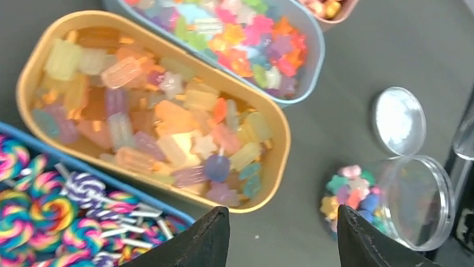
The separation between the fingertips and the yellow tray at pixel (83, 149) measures 17.3 centimeters.
